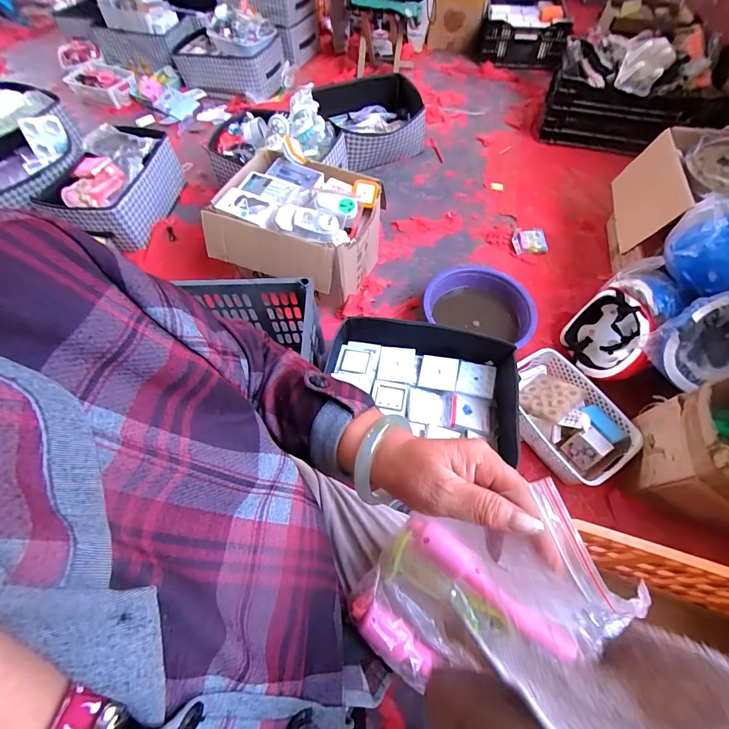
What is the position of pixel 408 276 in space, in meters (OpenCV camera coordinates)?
(0.141, -0.282, 1.163)

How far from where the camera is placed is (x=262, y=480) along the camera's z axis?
239mm

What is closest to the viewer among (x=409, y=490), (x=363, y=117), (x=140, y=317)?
(x=140, y=317)

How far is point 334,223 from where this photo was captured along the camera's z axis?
2.878 ft

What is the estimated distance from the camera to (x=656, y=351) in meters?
0.788

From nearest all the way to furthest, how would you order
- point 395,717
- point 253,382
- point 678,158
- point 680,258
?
point 253,382 → point 395,717 → point 680,258 → point 678,158

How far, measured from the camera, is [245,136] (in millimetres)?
1427

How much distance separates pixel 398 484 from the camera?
256 mm

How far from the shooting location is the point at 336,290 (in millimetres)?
1010

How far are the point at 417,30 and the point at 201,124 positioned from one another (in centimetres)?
118.5

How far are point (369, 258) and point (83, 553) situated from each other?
1.042 metres

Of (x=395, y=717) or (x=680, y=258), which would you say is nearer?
(x=395, y=717)

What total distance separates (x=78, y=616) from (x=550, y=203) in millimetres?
1525

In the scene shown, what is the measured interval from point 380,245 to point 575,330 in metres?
0.666

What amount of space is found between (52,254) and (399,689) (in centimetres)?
82.3

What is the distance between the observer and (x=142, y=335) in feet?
0.678

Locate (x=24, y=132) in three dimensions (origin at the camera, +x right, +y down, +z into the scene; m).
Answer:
(-1.257, -0.857, 1.338)

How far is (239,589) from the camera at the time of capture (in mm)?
221

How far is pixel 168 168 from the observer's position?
139.3cm

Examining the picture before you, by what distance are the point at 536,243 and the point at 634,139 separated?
0.719 metres

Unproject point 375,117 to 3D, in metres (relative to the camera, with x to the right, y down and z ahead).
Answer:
(0.048, -1.049, 1.534)

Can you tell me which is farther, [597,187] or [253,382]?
[597,187]

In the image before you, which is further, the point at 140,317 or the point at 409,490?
the point at 409,490
